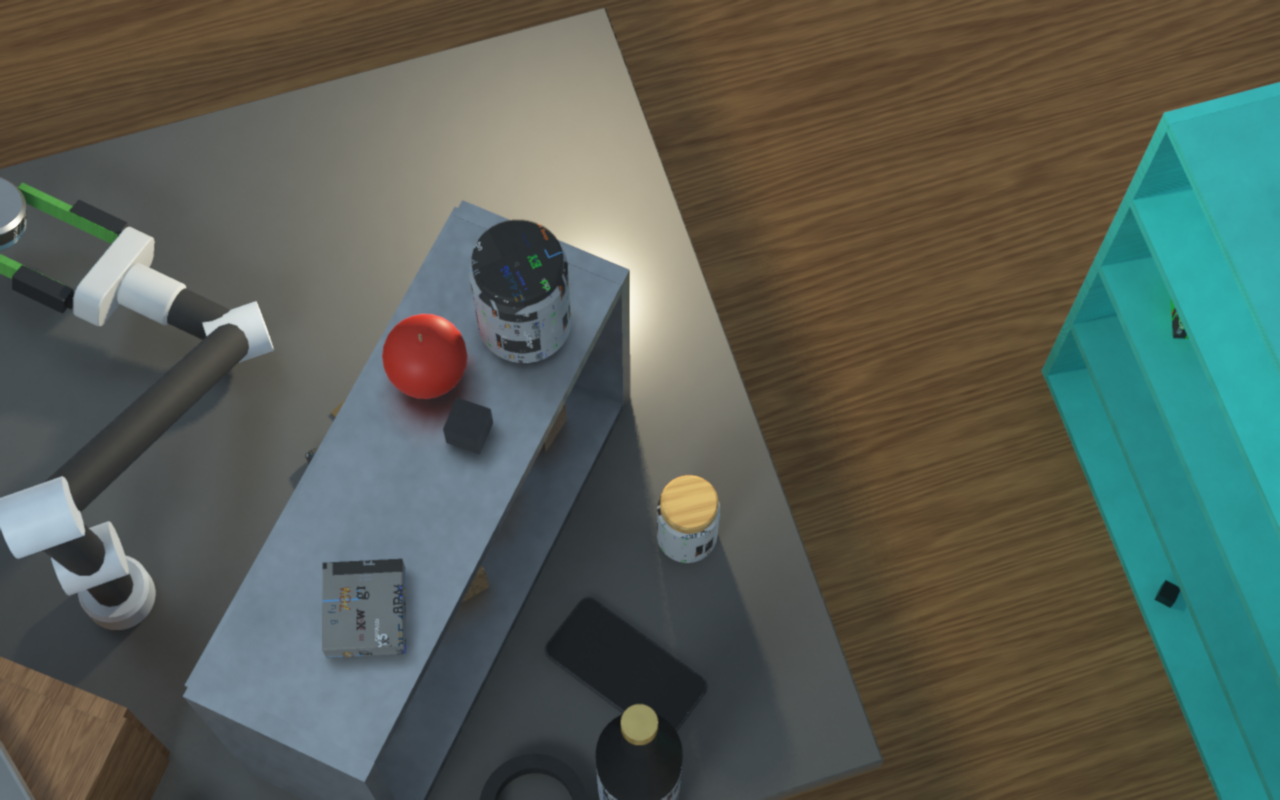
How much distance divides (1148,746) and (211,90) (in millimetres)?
1753

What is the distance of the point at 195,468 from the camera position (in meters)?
2.001

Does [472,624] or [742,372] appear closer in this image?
[472,624]

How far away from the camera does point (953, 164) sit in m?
3.082

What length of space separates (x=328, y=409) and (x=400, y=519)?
1.272 feet

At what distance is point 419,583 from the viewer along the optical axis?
1.647m

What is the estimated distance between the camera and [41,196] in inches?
79.85

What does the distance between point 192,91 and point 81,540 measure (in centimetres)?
156.0

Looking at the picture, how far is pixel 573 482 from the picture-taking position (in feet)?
6.486

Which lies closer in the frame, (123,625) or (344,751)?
(344,751)

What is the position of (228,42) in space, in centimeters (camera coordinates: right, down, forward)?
(-66.7, -57.9, 316.7)

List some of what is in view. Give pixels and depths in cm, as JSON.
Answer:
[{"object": "phone", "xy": [623, 664], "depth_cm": 191.3}, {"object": "bottle", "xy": [639, 757], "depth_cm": 164.2}]

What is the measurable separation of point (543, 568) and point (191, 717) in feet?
1.220

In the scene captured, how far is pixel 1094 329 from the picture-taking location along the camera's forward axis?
2753 mm

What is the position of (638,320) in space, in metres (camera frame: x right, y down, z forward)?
(-0.002, -0.084, 2.067)

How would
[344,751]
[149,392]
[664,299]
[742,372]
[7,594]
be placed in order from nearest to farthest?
[344,751], [149,392], [7,594], [664,299], [742,372]

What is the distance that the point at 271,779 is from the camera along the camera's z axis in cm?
184.5

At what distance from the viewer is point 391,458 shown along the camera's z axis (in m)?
1.691
